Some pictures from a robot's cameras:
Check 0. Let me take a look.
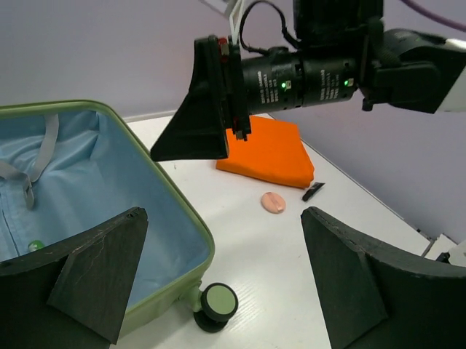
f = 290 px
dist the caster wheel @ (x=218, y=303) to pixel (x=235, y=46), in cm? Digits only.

33.7

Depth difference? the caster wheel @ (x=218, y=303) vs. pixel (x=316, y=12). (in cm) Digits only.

17.9

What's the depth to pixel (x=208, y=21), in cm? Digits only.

72.8

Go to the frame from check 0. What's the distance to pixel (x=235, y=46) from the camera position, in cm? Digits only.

23.9

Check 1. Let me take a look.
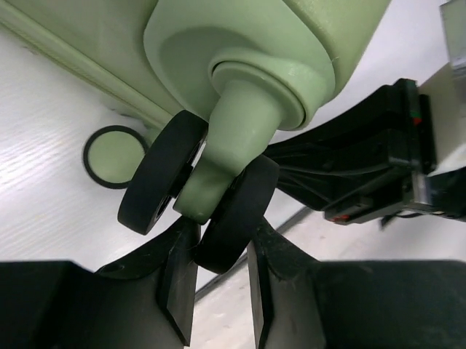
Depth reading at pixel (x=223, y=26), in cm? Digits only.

8.9

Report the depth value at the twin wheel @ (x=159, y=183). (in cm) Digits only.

10.7

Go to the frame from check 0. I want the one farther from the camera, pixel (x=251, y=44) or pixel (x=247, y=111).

pixel (x=251, y=44)

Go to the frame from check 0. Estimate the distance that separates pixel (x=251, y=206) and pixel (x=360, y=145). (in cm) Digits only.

43.3

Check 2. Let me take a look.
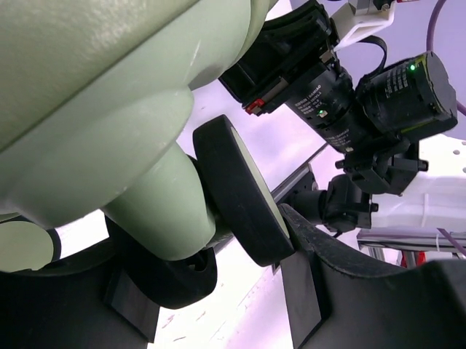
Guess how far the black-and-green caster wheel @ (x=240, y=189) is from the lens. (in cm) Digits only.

8.6

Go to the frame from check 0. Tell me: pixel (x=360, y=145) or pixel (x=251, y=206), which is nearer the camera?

pixel (x=251, y=206)

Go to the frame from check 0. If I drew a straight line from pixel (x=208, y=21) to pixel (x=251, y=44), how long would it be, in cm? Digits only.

19.0

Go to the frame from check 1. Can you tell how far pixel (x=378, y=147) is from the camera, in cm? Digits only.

16.0

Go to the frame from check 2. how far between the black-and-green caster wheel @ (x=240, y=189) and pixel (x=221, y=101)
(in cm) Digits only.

35.7

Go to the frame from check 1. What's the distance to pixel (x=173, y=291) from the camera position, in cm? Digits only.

7.3

